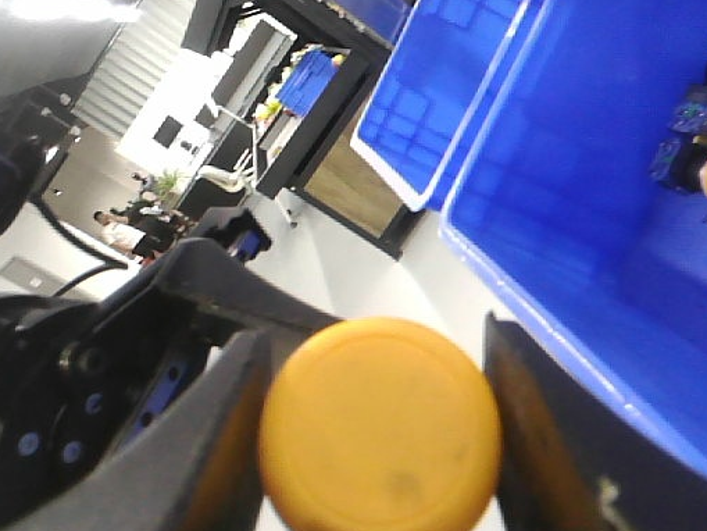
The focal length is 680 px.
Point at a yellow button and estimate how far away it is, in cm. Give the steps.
Pixel: (379, 441)
Endpoints: (260, 428), (499, 428)
Size in the image = 499 − 260 = 239 px
Actual size ≈ 3.5 cm
Depth = focal length × actual size ÷ size in the image = 680 × 3.5 ÷ 239 = 10.0 cm
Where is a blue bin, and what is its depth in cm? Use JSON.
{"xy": [679, 327], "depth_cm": 47.5}
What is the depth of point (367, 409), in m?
0.10
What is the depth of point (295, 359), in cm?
10.5
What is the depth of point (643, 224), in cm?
54.6
